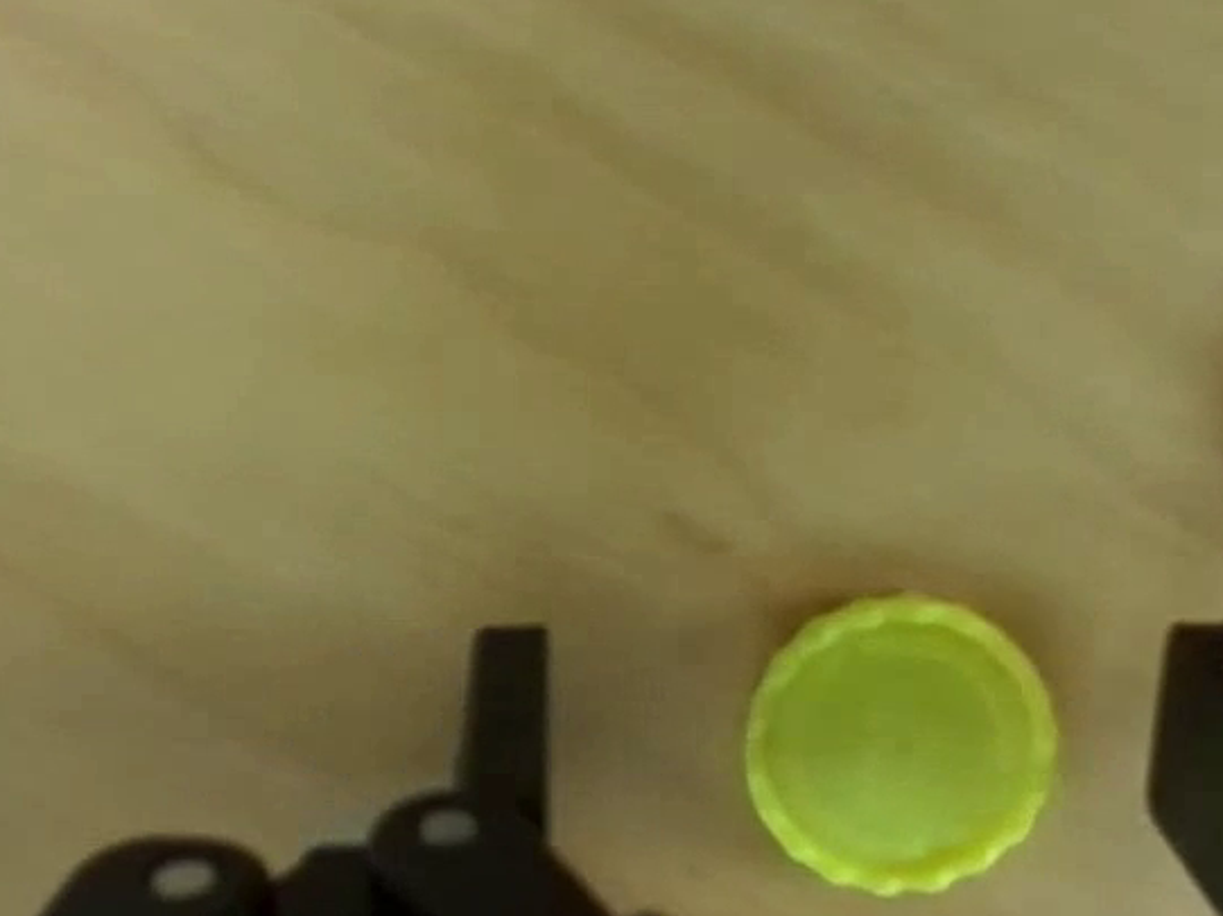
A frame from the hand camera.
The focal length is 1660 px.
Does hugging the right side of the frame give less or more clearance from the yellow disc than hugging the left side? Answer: less
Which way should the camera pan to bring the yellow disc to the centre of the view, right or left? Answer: right
